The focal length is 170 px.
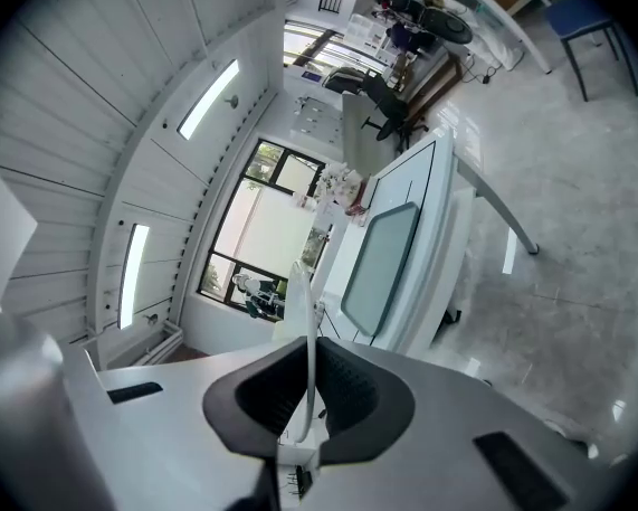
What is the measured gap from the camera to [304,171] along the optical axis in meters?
3.39

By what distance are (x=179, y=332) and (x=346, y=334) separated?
3.77 m

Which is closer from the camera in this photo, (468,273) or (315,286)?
(468,273)

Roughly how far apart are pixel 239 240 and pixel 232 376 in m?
3.54

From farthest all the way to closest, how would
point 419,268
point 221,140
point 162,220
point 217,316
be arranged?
point 217,316
point 221,140
point 162,220
point 419,268

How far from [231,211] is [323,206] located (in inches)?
74.87

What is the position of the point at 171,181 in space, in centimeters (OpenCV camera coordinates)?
(-200.3, -101.3, 174.6)

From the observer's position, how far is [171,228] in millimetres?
2121

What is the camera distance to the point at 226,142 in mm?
2565

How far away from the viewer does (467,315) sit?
2.509 feet

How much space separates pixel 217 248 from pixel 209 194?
109.8cm

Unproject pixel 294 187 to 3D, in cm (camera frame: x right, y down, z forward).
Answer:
(-51.1, -142.7, 336.5)

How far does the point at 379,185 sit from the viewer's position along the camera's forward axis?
66.7cm

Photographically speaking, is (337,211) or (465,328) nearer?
(465,328)

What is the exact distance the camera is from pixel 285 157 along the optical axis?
3.29m

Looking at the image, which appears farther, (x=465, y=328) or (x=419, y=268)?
(x=465, y=328)

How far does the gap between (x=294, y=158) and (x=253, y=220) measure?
1.62 m

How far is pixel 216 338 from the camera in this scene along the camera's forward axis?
9.593 feet

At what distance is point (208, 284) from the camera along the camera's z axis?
3134 mm

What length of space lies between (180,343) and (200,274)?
5.089 feet

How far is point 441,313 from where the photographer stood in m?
0.41

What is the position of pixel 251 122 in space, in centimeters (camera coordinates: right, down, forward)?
(-134.3, -269.5, 275.9)

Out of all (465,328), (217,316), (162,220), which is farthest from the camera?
(217,316)
